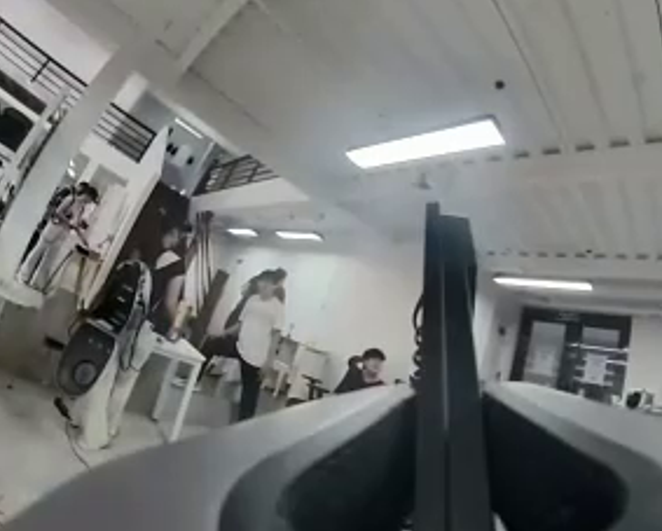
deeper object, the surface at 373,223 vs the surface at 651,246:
the surface at 373,223
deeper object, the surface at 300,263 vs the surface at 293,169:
the surface at 300,263
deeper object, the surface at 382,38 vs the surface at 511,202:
the surface at 511,202
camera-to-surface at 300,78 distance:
2.53 meters
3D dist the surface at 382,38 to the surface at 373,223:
2.77 meters
